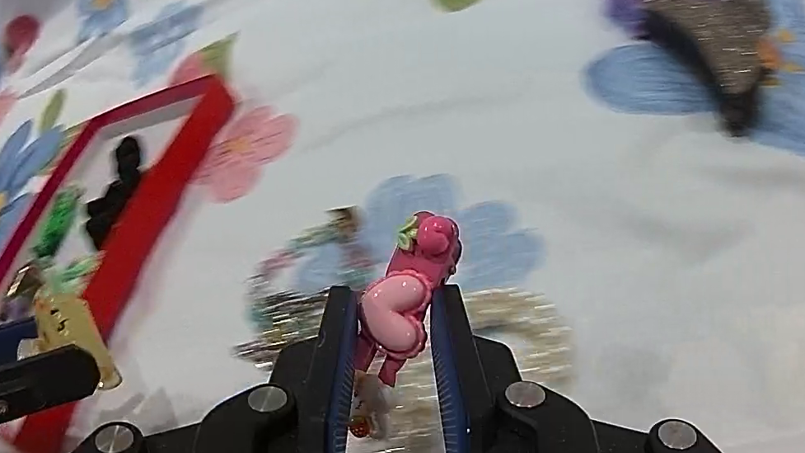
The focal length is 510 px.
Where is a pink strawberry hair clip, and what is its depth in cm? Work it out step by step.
Position in the image: (394, 304)
Endpoints: (382, 350), (435, 214)
Apparent size = √((435 - 382)² + (350 - 214)²) = 146 px
Real size ≈ 3.7 cm
Distance from the camera = focal length · real size / apparent size = 510 · 3.7 / 146 = 12.9 cm
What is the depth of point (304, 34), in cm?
37.0
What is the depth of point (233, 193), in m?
0.296
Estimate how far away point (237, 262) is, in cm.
25.6
